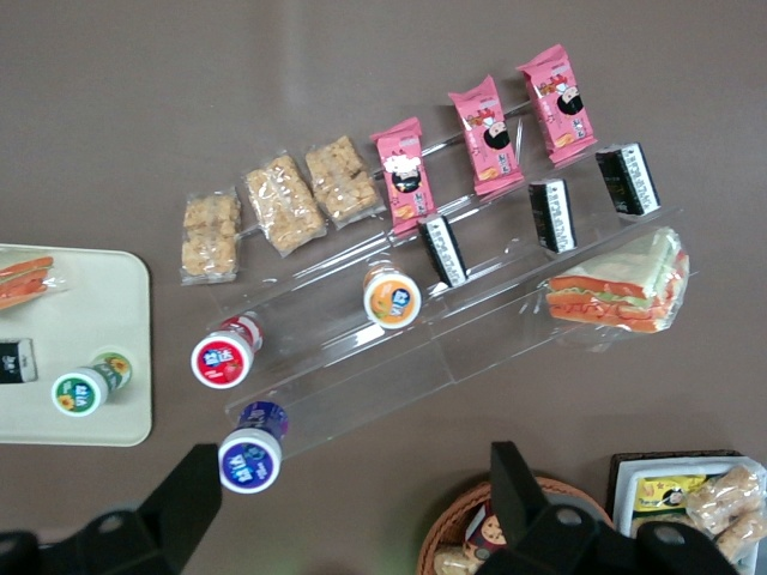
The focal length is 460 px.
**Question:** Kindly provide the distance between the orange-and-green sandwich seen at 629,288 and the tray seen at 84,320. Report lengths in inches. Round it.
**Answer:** ~25 in

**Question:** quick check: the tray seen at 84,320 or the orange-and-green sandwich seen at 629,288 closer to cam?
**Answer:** the orange-and-green sandwich

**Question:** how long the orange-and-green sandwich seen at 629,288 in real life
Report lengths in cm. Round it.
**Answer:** ~12 cm

